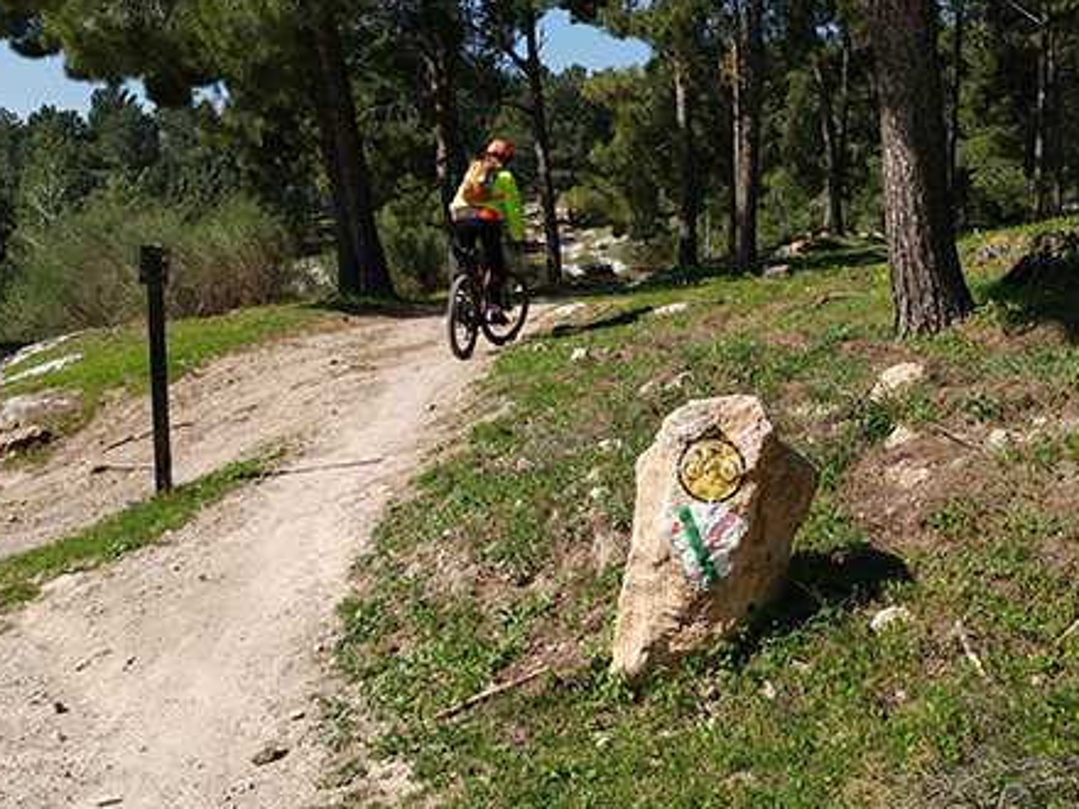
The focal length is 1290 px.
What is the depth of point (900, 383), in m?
7.088
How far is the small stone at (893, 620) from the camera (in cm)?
519.9
